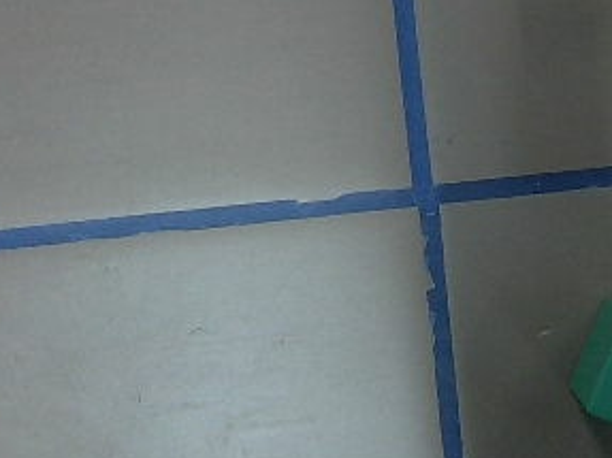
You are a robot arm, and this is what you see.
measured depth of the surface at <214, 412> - 50.2cm
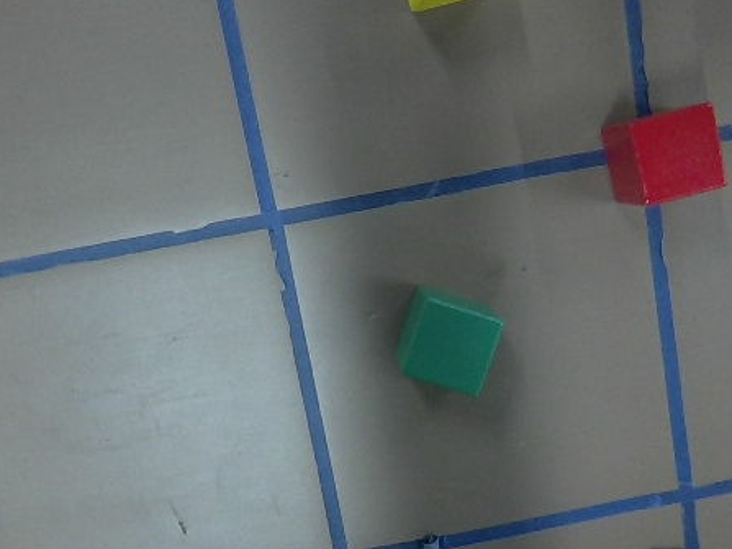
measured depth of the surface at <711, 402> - 51.6cm
